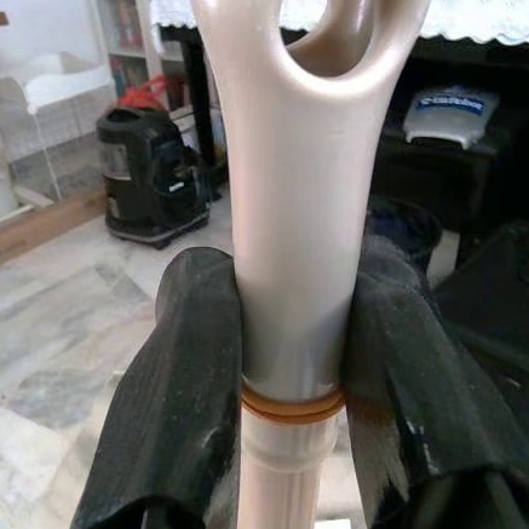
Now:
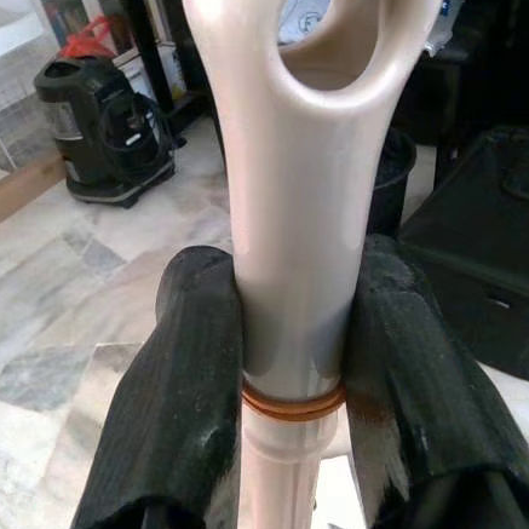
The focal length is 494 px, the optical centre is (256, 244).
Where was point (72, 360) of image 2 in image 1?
[88, 383]
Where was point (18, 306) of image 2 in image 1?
[44, 326]
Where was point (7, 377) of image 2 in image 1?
[25, 390]
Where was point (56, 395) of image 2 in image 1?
[69, 414]
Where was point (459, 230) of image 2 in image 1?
[476, 308]
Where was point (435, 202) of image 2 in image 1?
[455, 281]
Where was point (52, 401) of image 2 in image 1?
[64, 420]
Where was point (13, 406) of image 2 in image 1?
[27, 419]
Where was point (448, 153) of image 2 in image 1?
[470, 240]
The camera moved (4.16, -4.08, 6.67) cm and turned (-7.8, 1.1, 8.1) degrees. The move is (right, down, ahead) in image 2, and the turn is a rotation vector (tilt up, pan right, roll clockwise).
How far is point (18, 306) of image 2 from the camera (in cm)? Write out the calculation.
Same point in image 1: (44, 326)
Lens distortion: small
Corrected for the turn = (44, 326) rotated by (7.8, -1.1, -8.1) degrees = (45, 288)
Shift in x = 45 - 18 = 27 px
Pixels from centre = 45 - 256 = -211 px
Depth = (focal length × move right - pixels from centre × move ahead) / shift = (494 × 4.16 - (-211) × 6.67) / 27 = (2055.04 - (-1407.37)) / 27 = 3462.41 / 27 = 128.2 cm
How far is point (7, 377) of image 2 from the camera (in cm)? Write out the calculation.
Same point in image 1: (25, 390)
Lens distortion: small
Corrected for the turn = (25, 390) rotated by (7.8, -1.1, -8.1) degrees = (39, 351)
Shift in x = 39 - 7 = 32 px
Pixels from centre = 39 - 256 = -217 px
Depth = (focal length × move right - pixels from centre × move ahead) / shift = (494 × 4.16 - (-217) × 6.67) / 32 = (2055.04 - (-1447.39)) / 32 = 3502.43 / 32 = 109.5 cm
